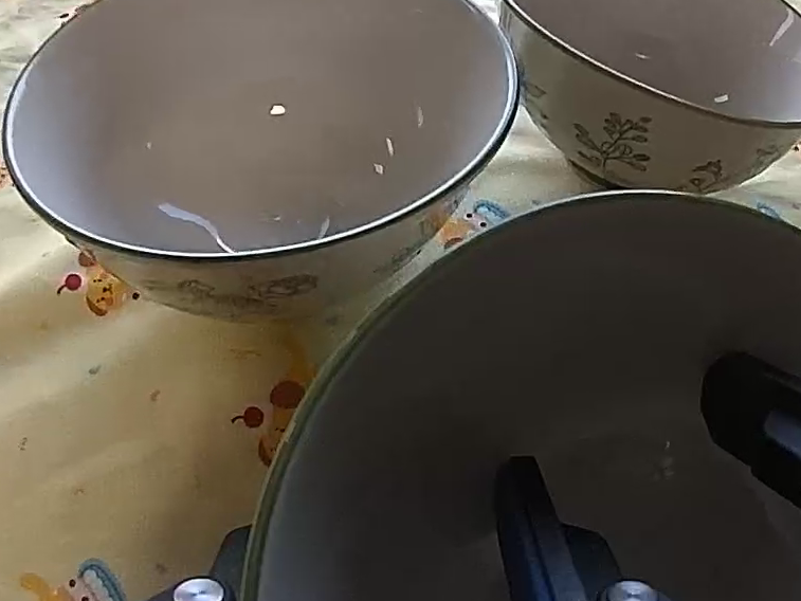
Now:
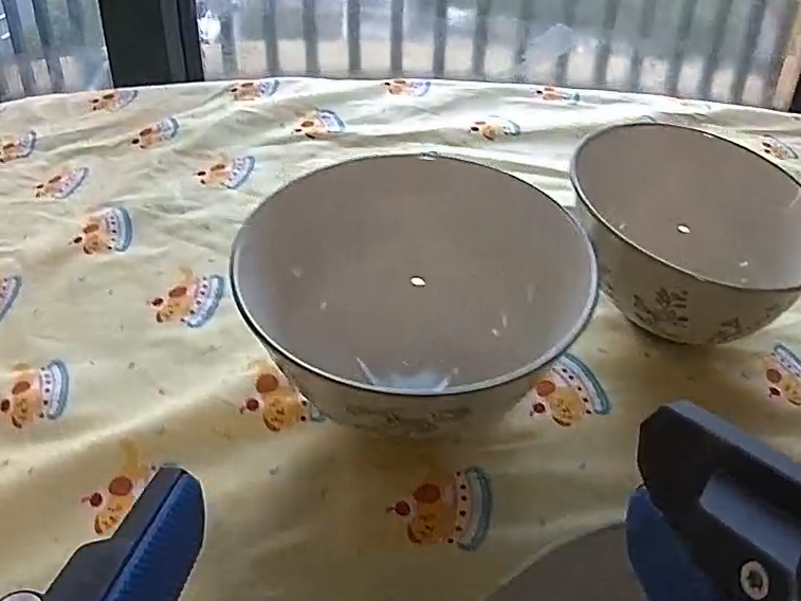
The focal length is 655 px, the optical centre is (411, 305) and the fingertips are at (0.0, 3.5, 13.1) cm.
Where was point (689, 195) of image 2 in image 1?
[650, 11]
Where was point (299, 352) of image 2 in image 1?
[85, 211]
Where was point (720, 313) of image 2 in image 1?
[694, 153]
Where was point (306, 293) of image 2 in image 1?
[126, 132]
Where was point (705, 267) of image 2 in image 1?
[673, 90]
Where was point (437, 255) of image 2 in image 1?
[303, 73]
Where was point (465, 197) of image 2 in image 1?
out of view
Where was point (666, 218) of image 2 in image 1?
[621, 38]
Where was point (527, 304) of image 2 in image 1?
[417, 128]
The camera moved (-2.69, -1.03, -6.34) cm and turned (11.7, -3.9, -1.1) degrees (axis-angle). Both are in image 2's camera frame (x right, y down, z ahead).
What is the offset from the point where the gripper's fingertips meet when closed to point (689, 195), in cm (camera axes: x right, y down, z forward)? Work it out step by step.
Match in image 1: (650, 11)
Lens distortion: too large to triangulate
Depth ~ 29.1 cm
Right of the camera ~ 13.3 cm
Down from the camera ~ -5.3 cm
From the fingertips = (right, down, depth) - fingertips = (13.3, -5.3, 29.1) - (0.0, 3.5, 13.1) = (13.3, -8.8, 16.0) cm
Between the fingers? no
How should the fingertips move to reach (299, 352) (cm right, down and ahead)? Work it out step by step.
Match in image 1: (85, 211)
Lens distortion: too large to triangulate
Depth ~ 21.5 cm
Right of the camera = (x - centre x) * depth / focal length = (299 - 411) * 21.5 / 655 = -3.7 cm
Down from the camera = (y - centre y) * depth / focal length = (352 - 305) * 21.5 / 655 = 1.5 cm
From the fingertips = (right, down, depth) - fingertips = (-3.7, 1.5, 21.5) - (0.0, 3.5, 13.1) = (-3.7, -2.0, 8.4) cm
Between the fingers? no
